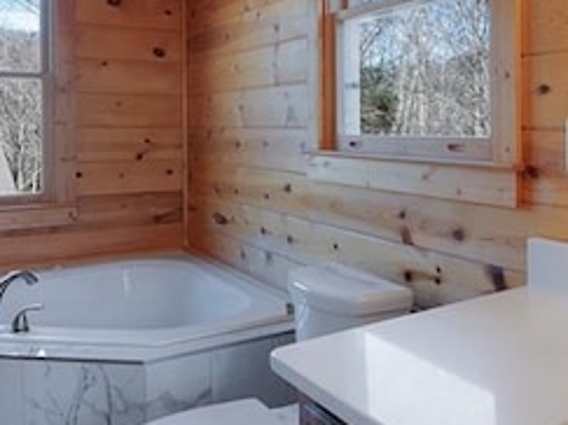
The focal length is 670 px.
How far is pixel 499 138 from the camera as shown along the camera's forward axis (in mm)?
1505

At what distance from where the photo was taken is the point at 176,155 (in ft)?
12.0

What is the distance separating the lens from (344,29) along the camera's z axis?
225 centimetres

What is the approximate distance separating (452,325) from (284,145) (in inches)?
59.3

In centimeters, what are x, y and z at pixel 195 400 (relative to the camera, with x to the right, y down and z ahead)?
(-23, 55, 224)

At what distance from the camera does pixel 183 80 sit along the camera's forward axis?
3619 mm

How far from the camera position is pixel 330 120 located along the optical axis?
2.30 m

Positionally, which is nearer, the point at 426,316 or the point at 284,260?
the point at 426,316

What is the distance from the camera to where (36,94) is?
3440mm

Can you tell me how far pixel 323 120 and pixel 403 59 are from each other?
1.31 feet

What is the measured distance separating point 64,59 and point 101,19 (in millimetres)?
253

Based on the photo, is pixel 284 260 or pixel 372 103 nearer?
pixel 372 103

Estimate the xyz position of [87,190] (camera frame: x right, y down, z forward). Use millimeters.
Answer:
(-871, -127, 3514)

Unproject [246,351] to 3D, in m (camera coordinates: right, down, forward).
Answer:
(-0.09, 0.42, 2.28)

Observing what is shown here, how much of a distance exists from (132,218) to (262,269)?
1006 millimetres

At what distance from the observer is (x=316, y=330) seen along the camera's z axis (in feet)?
6.16

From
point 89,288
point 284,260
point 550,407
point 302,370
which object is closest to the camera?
point 550,407

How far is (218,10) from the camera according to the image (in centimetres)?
321

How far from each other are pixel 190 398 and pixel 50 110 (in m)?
1.77

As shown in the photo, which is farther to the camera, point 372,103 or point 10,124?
point 10,124

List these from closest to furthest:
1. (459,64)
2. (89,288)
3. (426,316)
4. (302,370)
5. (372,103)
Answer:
(302,370), (426,316), (459,64), (372,103), (89,288)

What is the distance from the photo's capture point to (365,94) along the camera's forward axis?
2.21 m

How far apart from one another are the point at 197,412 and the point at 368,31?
122cm
